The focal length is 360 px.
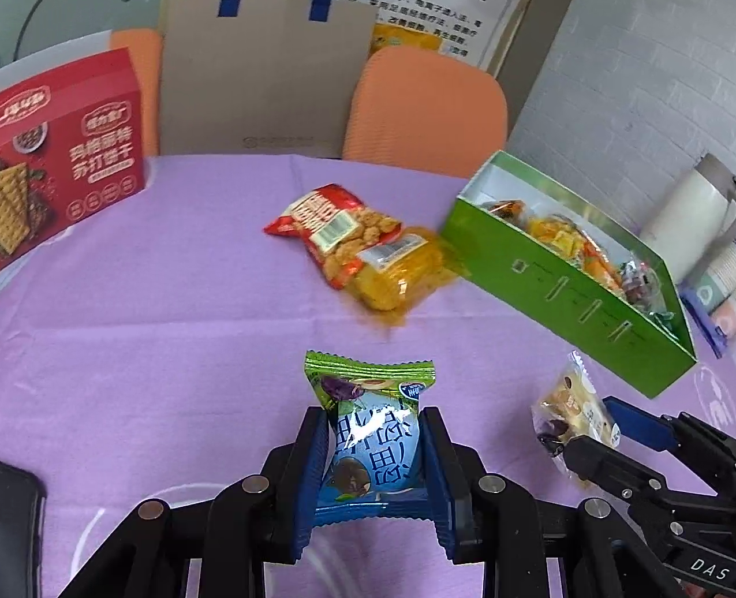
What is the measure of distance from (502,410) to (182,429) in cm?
20.1

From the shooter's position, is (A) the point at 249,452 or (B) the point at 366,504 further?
(A) the point at 249,452

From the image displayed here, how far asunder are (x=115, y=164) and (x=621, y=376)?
1.706 ft

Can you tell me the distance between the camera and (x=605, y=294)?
244mm

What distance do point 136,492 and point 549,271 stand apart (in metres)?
0.32

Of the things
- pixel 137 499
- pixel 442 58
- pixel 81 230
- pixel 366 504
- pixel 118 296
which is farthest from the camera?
pixel 442 58

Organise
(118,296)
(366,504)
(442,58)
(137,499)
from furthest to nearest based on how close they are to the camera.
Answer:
1. (442,58)
2. (118,296)
3. (137,499)
4. (366,504)

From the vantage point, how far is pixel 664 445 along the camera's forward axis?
0.14 meters

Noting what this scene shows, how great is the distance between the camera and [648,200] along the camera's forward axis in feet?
1.96

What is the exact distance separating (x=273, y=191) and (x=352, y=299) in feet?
0.52

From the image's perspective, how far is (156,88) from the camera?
52.9 centimetres

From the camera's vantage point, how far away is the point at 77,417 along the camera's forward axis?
14.5 centimetres

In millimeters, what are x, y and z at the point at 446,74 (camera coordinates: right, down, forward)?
(156, -461, 609)

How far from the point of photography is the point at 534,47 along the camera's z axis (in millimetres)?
804

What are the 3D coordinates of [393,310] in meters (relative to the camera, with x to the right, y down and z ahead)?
(0.019, 0.008, 0.262)

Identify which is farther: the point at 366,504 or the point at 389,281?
the point at 389,281

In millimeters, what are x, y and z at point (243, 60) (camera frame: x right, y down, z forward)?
(-239, -467, 546)

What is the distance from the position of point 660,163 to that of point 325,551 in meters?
0.89

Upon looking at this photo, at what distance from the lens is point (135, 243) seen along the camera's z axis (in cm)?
24.7

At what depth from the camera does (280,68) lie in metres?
0.58

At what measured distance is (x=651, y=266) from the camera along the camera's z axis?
14.69 inches

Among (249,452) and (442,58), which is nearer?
(249,452)
